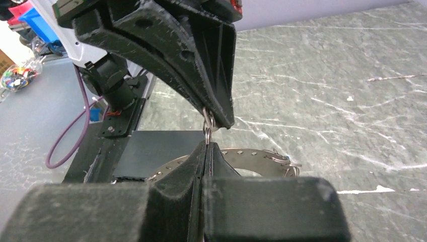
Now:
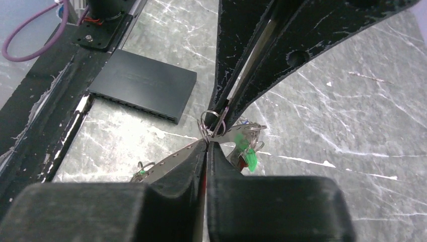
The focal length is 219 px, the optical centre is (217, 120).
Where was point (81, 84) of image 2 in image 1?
[108, 172]
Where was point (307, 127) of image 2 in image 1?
[341, 152]
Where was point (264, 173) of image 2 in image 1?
hidden
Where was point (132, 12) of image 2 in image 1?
[144, 96]
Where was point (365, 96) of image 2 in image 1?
[398, 98]
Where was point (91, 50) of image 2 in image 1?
[114, 138]
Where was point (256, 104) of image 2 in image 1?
[275, 143]
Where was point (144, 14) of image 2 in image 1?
[154, 93]
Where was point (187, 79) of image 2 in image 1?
[199, 139]
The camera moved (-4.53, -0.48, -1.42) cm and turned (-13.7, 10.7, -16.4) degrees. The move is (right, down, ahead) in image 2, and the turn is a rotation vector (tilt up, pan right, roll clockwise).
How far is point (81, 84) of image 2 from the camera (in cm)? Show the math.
Same point in image 1: (108, 172)
Lens distortion: small
With the camera's turn undone = (108, 172) rotated by (13.7, -10.7, 16.4) degrees = (49, 80)
Parallax in x = 49 - 81 = -32 px
Pixels from centre = 49 - 217 = -168 px
Depth = (focal length * move right - pixels from centre * move ahead) / parallax = (219 * (-4.53) - (-168) * (-1.42)) / (-32) = (-992.07 - 238.56) / (-32) = -1230.63 / (-32) = 38.5 cm
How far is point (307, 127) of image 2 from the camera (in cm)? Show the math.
Same point in image 1: (341, 152)
Lens distortion: small
With the camera's turn undone = (341, 152) rotated by (13.7, -10.7, 16.4) degrees = (285, 124)
Parallax in x = 285 - 307 = -22 px
Pixels from centre = 285 - 217 = 68 px
Depth = (focal length * move right - pixels from centre * move ahead) / parallax = (219 * (-4.53) - 68 * (-1.42)) / (-22) = (-992.07 - (-96.56)) / (-22) = -895.51 / (-22) = 40.7 cm
